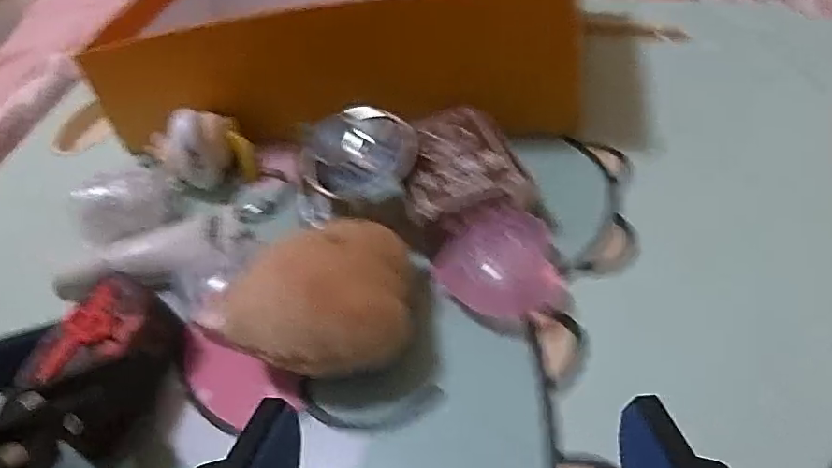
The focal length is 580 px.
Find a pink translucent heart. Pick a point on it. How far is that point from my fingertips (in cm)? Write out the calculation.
Where the fingertips would meet: pixel (463, 414), depth: about 12.9 cm
Pink translucent heart: pixel (498, 267), depth: about 16.7 cm
Forward = object depth - fingertip depth = 16.7 - 12.9 = 3.8 cm
Right of the fingertips: about 1.0 cm
Down from the fingertips: about -3.3 cm
Distance = sqrt(forward^2 + right^2 + down^2) = sqrt(3.8^2 + 1.0^2 + (-3.3)^2) = 5.1 cm
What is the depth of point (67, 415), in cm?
12.5
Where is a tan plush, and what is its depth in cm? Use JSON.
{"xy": [321, 305], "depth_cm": 14.5}
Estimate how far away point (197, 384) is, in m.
0.17
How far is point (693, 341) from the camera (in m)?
0.16
